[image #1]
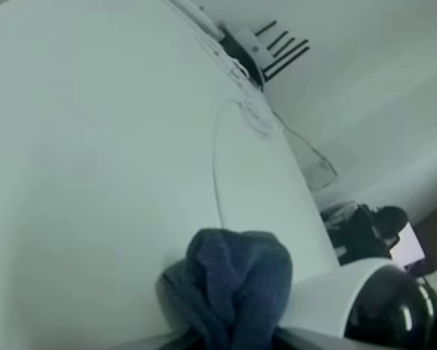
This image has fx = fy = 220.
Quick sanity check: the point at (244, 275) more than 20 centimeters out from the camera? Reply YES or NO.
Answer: NO
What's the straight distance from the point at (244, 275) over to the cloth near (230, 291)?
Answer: roughly 1.0 centimeters
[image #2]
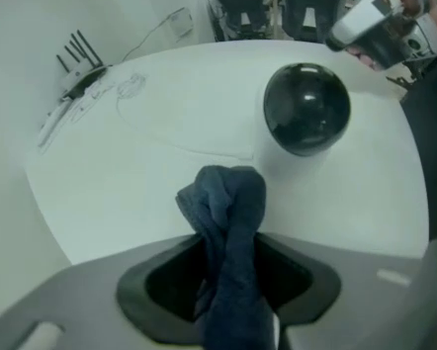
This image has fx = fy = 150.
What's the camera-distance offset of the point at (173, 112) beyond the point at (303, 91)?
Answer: roughly 17.0 centimeters
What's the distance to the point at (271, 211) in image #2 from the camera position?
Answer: roughly 15.0 centimeters
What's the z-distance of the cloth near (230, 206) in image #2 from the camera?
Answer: roughly 9.9 centimeters
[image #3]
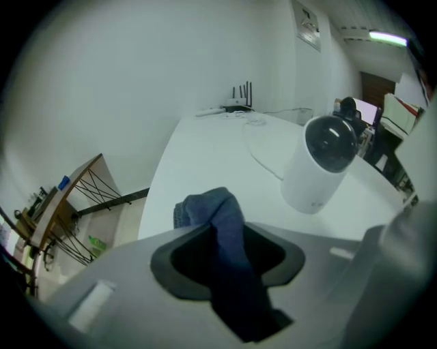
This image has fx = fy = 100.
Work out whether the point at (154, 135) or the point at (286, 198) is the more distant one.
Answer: the point at (154, 135)
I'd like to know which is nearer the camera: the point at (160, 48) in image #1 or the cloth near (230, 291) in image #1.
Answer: the cloth near (230, 291) in image #1
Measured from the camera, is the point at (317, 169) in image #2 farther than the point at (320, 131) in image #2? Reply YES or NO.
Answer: YES
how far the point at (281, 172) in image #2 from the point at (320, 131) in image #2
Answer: roughly 8.2 centimeters
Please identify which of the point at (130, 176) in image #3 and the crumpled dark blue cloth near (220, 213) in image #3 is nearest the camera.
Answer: the crumpled dark blue cloth near (220, 213) in image #3
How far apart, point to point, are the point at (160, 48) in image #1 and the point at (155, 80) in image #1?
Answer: roughly 10.6 centimeters
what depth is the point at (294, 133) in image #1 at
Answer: roughly 119.6 centimeters
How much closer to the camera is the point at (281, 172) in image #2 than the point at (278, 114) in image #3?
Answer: 77.4 centimeters
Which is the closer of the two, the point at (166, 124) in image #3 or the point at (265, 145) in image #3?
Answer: the point at (265, 145) in image #3
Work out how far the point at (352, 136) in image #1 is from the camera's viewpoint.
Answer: roughly 113.1 centimeters
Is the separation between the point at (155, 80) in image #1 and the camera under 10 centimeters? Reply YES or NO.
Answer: NO
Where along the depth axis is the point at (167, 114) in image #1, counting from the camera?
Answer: roughly 22.7 centimeters
